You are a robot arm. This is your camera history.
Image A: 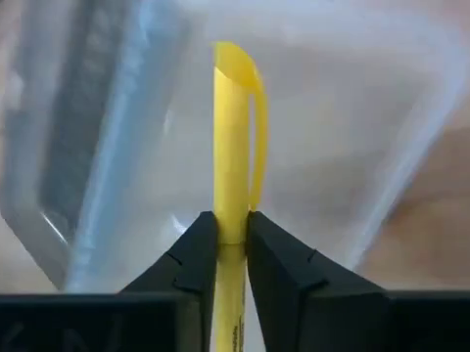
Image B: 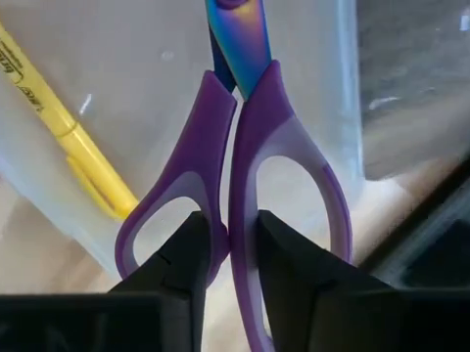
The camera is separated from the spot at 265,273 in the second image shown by 9.3 cm.
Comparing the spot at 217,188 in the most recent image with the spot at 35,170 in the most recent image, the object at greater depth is the spot at 35,170 in the most recent image.
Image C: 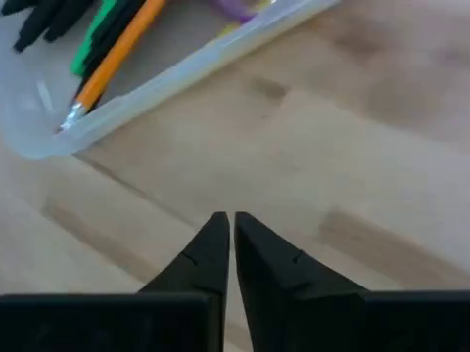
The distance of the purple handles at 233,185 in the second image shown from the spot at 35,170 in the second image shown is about 10.3 cm.
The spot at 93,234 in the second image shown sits 17.3 cm from the camera.
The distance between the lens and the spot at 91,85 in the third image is 16.6 cm.
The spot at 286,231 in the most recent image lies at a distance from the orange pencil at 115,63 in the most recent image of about 12.7 cm.
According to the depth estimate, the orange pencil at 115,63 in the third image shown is 16.6 cm from the camera.
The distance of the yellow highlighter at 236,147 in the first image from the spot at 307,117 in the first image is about 6.8 cm.
